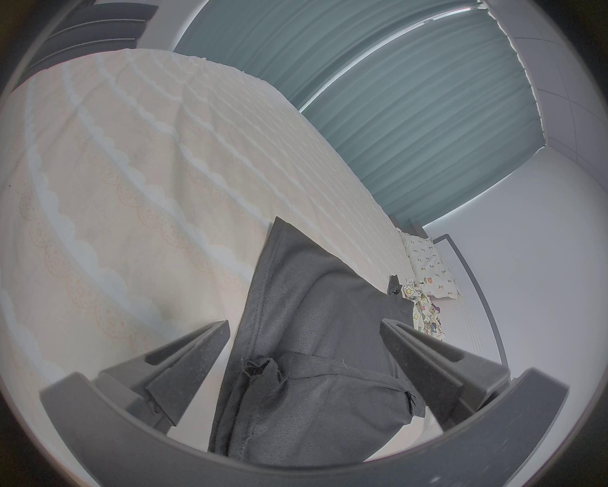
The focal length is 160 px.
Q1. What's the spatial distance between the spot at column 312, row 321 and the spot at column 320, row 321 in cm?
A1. 1.4 cm

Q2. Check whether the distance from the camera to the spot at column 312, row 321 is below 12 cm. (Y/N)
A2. N

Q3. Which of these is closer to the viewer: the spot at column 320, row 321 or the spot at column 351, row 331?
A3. The spot at column 320, row 321

